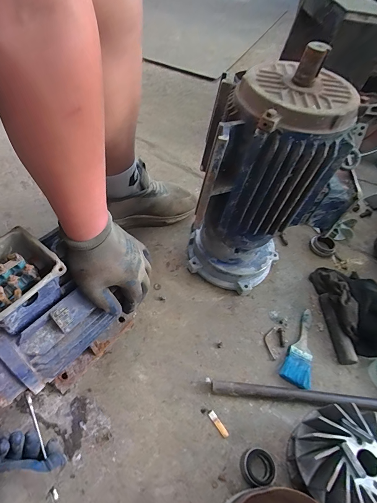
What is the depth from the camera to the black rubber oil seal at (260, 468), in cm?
43.9
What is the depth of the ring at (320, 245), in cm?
70.9
